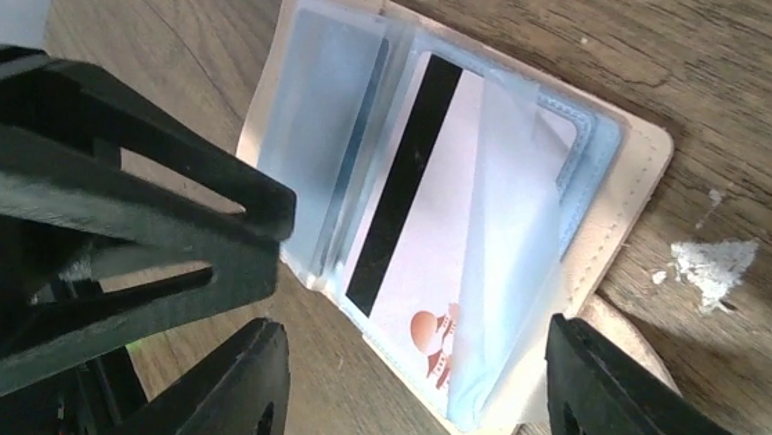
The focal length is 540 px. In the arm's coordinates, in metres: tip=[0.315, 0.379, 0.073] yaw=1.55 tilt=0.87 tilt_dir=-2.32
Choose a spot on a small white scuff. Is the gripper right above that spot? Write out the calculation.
Small white scuff: at (713, 266)
Where the gripper would land: (555, 308)
Gap right in the picture: about 0.035 m
Gap up in the picture: about 0.013 m
Picture right, in the arm's axes = (cos(yaw), sin(yaw)) = (cos(1.55), sin(1.55)) = (0.021, 1.000)
Picture up, in the arm's axes = (-sin(yaw), cos(yaw)) = (-1.000, 0.021)
Move = gap right * picture right + gap up * picture up = 0.035 * (0.021, 1.000) + 0.013 * (-1.000, 0.021) = (-0.012, 0.035) m
Goal = tip + move = (0.315, 0.379) + (-0.012, 0.035) = (0.303, 0.414) m
Distance to move = sqrt((-0.012)^2 + 0.035^2) = 0.037 m
Lined up (within 0.02 m)? 0.037 >= 0.02, so no
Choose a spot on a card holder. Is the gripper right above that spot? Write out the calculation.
Card holder: at (338, 96)
Where the gripper would land: (555, 308)
Gap right in the picture: about -0.074 m
Gap up in the picture: about 0.062 m
Picture right, in the arm's axes = (cos(yaw), sin(yaw)) = (cos(1.55), sin(1.55)) = (0.021, 1.000)
Picture up, in the arm's axes = (-sin(yaw), cos(yaw)) = (-1.000, 0.021)
Move = gap right * picture right + gap up * picture up = -0.074 * (0.021, 1.000) + 0.062 * (-1.000, 0.021) = (-0.064, -0.073) m
Goal = tip + move = (0.315, 0.379) + (-0.064, -0.073) = (0.251, 0.306) m
Distance to move = sqrt((-0.064)^2 + (-0.073)^2) = 0.097 m
Lined up (within 0.02 m)? 0.097 >= 0.02, so no
